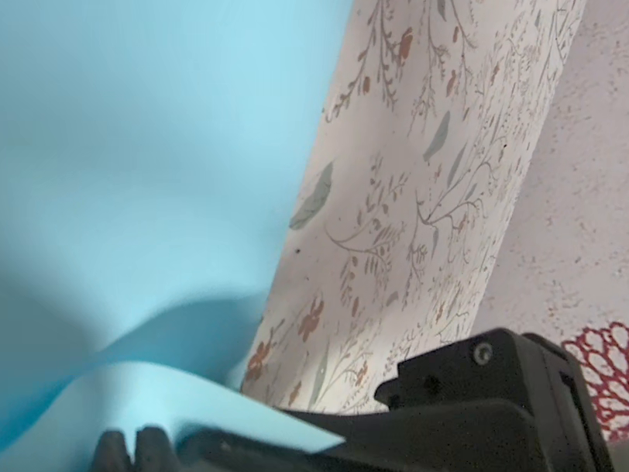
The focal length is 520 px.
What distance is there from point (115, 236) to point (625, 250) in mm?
730

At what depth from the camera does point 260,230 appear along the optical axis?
132mm

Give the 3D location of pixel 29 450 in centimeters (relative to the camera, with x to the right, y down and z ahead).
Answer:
(-4.6, 3.3, 8.0)

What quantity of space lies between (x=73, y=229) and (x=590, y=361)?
29.30 inches

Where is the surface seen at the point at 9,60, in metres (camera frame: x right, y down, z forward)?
(-0.038, -0.020, 0.056)

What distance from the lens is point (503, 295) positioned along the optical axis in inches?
29.74

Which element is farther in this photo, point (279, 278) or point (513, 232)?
point (513, 232)

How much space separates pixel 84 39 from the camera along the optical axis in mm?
66

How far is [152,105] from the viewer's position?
8.3 centimetres

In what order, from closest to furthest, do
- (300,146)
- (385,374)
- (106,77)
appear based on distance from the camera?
1. (106,77)
2. (300,146)
3. (385,374)

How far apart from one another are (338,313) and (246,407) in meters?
0.103

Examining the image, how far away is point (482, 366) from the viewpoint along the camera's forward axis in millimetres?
174

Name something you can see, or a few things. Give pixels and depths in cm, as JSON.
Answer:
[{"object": "paper", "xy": [82, 22], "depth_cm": 6.4}]

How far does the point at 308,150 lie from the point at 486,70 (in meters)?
0.212

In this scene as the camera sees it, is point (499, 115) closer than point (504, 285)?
Yes

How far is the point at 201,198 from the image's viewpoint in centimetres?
10.5

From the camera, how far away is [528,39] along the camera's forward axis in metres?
0.418

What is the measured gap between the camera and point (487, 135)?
392 millimetres
